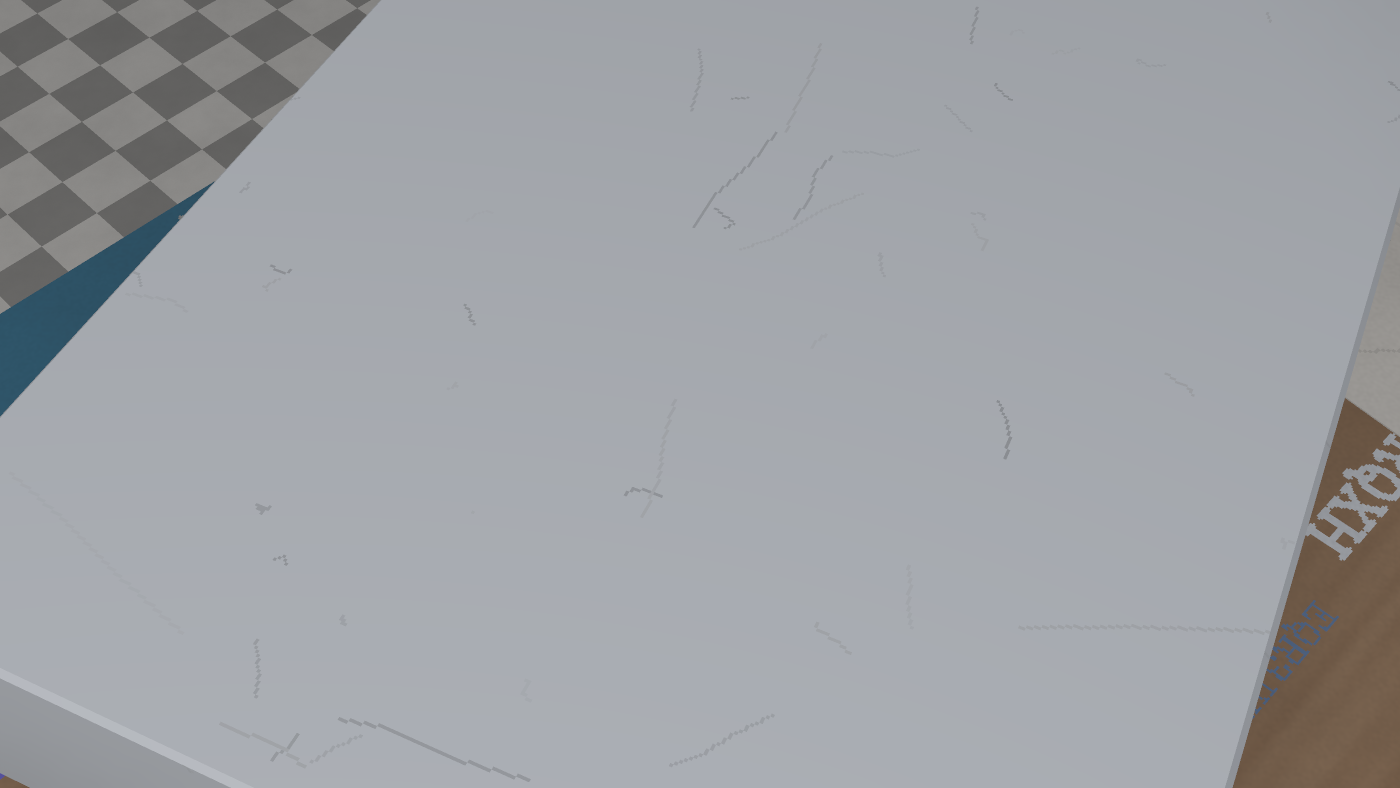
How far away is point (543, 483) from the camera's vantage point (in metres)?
0.194

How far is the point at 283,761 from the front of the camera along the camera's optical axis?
173 millimetres

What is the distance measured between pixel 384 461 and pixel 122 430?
1.30 inches

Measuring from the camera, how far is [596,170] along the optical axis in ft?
0.743

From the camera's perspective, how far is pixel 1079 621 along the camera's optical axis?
182 mm

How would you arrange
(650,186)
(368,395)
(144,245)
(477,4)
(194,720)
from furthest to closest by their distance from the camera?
(144,245), (477,4), (650,186), (368,395), (194,720)

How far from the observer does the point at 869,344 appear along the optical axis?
0.207 meters

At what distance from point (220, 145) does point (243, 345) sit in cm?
131.9

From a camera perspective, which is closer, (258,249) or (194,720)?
(194,720)

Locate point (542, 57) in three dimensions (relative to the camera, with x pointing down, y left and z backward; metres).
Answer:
(-0.049, 0.023, -0.241)

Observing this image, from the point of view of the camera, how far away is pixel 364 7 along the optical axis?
1572 millimetres

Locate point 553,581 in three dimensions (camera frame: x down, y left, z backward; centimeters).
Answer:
(2.1, 1.7, -18.6)

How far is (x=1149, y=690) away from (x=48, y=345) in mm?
179

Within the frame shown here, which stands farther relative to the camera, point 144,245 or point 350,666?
point 144,245

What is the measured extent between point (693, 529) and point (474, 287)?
4.7cm

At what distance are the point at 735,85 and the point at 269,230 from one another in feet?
0.226

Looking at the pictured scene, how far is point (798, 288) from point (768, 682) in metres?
0.057

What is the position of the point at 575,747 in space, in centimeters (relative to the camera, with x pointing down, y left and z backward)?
(3.7, 1.3, -17.3)

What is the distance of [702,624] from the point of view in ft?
0.598

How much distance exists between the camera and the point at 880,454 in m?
0.196

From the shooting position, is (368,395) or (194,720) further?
(368,395)

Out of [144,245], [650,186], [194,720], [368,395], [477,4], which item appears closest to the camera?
[194,720]

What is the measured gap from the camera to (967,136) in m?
0.230
